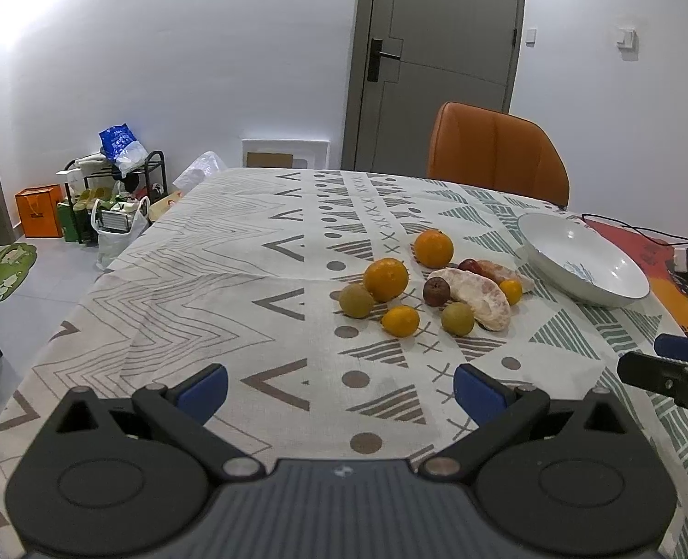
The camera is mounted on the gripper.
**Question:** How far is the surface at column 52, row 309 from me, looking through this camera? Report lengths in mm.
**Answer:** 1198 mm or so.

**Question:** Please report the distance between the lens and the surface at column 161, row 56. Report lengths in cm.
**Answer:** The surface at column 161, row 56 sits about 134.7 cm away.

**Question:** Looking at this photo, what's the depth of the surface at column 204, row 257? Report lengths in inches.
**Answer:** It's about 12.7 in away.

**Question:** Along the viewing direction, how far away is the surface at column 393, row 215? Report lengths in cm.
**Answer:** It's about 44.2 cm away.

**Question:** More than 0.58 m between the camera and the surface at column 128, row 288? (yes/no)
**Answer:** No

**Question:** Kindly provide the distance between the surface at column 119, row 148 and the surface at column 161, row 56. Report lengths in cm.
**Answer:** Straight line: 54.5 cm.

